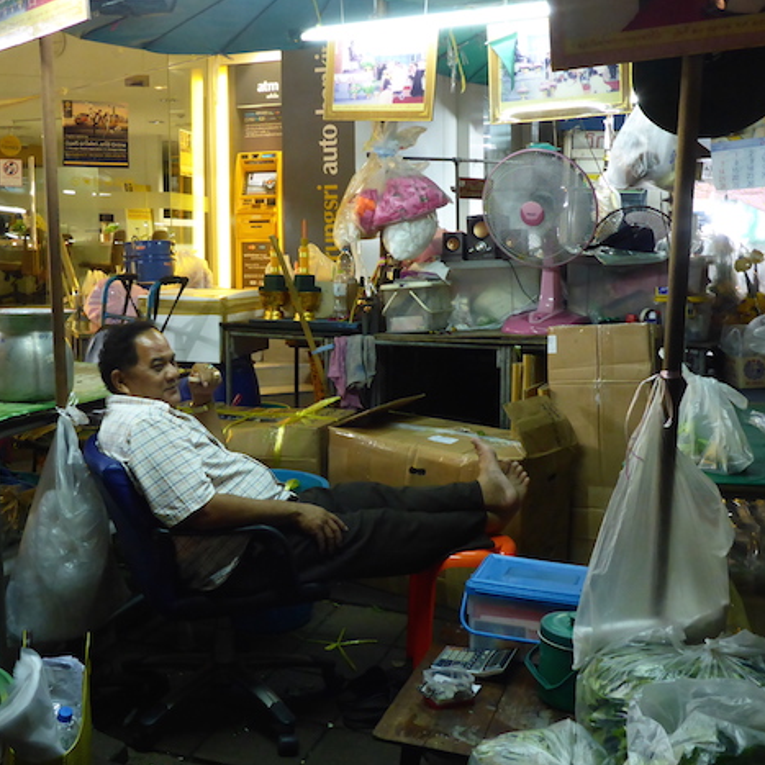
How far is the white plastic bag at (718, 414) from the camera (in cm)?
214.2
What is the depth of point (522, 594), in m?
2.16
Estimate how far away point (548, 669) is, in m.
1.83
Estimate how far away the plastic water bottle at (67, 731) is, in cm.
206.2
